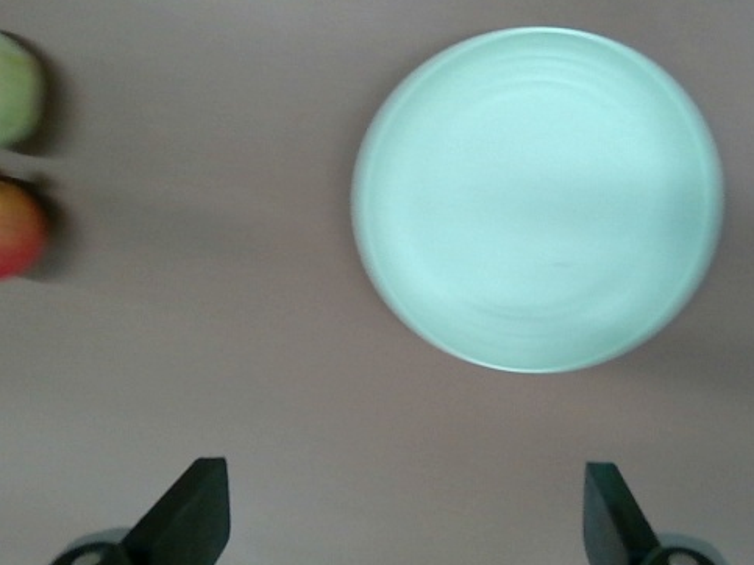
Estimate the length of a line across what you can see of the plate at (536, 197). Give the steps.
Physical size ≈ 22.9 cm
Opposite edges: (523, 370), (551, 28)
Apparent size = √((551 − 523)² + (370 − 28)²) = 343 px
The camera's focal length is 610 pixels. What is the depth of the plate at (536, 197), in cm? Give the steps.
Distance = focal length × physical size / apparent size = 610 × 22.9 / 343 = 40.7 cm
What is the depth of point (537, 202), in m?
0.403
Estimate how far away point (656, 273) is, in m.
0.405
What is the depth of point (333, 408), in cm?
47.6
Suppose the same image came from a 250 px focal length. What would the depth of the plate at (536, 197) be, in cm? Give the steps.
Distance = focal length × physical size / apparent size = 250 × 22.9 / 343 = 16.7 cm
